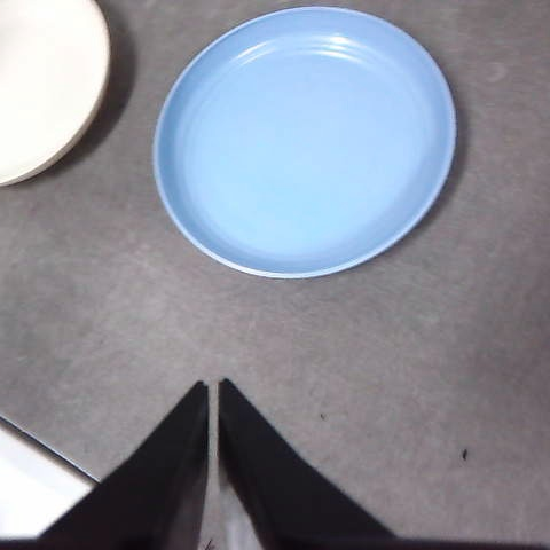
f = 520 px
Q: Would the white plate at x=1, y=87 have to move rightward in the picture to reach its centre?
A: yes
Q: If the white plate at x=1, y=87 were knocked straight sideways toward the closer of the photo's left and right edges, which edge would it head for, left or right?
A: left
